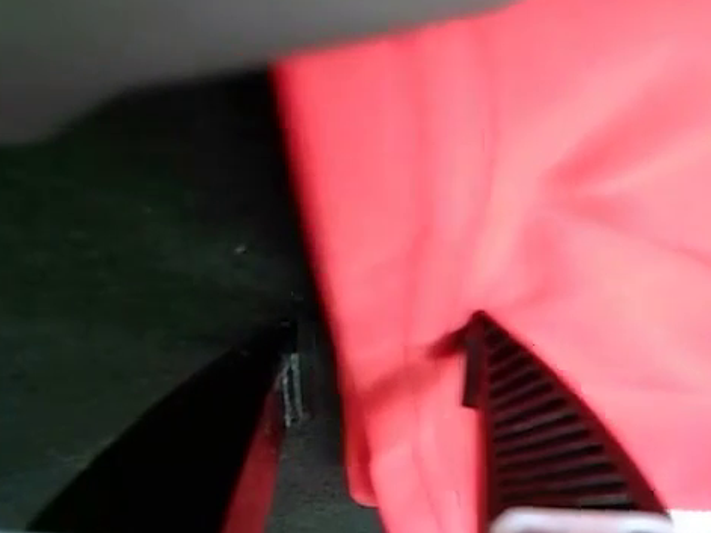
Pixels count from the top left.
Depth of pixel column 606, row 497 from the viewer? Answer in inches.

3.3 inches

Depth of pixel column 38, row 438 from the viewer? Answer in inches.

5.4 inches

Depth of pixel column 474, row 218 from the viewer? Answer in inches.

4.3 inches

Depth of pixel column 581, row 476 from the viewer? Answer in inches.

3.4 inches

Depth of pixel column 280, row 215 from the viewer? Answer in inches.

4.1 inches

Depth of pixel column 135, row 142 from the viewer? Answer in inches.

3.6 inches

